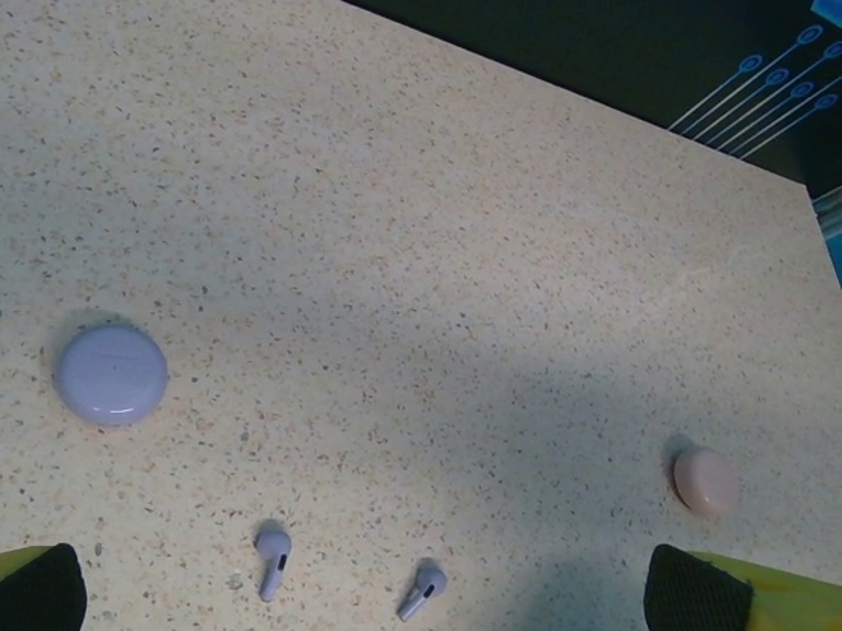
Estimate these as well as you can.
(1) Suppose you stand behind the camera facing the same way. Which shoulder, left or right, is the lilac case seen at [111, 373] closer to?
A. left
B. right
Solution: A
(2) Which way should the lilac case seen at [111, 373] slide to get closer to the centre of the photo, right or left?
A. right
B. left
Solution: A
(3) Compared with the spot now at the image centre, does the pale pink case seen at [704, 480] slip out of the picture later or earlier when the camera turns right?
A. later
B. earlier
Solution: A
